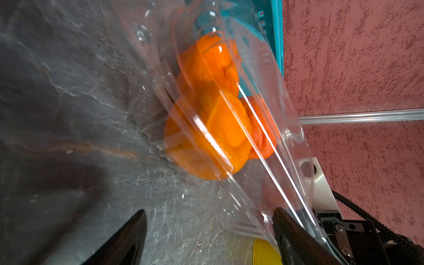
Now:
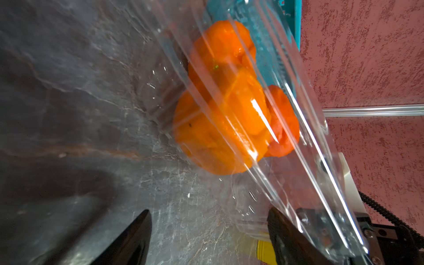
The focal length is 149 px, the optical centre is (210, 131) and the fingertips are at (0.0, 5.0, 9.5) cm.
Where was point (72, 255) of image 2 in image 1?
[75, 244]
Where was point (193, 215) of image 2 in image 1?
[187, 216]
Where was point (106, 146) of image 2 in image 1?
[108, 145]
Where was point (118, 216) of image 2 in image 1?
[117, 211]
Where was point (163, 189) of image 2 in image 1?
[158, 188]
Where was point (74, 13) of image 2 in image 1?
[84, 30]
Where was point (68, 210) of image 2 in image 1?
[73, 202]
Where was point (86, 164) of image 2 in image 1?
[89, 161]
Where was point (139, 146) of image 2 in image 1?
[137, 147]
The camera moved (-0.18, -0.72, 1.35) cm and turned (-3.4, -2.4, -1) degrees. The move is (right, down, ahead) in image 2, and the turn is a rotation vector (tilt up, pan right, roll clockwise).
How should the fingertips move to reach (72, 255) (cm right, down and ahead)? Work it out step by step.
Match in image 1: (75, 244)
Lens distortion: small
Without the rotation = (75, 244) rotated by (3.4, 2.4, 1) degrees = (89, 225)
Disparity in y = 225 - 255 = -30 px
Pixels from centre = 225 - 131 = 94 px
Depth = (focal length * move down - pixels from centre * move ahead) / disparity = (149 * (-0.72) - 94 * 1.35) / (-30) = (-107.28 - 126.9) / (-30) = -234.18 / (-30) = 7.8 cm
Right of the camera: about -7.3 cm
Down from the camera: about 6.1 cm
From the fingertips = (right, down, depth) - fingertips = (-7.3, 6.1, 7.8) - (0.0, 5.0, 9.5) = (-7.3, 1.1, -1.7) cm
Between the fingers? no
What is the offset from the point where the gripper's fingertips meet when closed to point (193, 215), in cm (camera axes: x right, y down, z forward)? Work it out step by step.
Match in image 1: (187, 216)
Lens distortion: small
Without the rotation = (187, 216) rotated by (3.4, 2.4, 1) degrees = (193, 204)
Disparity in y = 204 - 215 = -11 px
Pixels from centre = 204 - 131 = 73 px
Depth = (focal length * move down - pixels from centre * move ahead) / disparity = (149 * (-0.72) - 73 * 1.35) / (-11) = (-107.28 - 98.55) / (-11) = -205.83 / (-11) = 18.7 cm
Right of the camera: about -2.2 cm
Down from the camera: about 9.9 cm
From the fingertips = (right, down, depth) - fingertips = (-2.2, 9.9, 18.7) - (0.0, 5.0, 9.5) = (-2.2, 4.9, 9.2) cm
Between the fingers? no
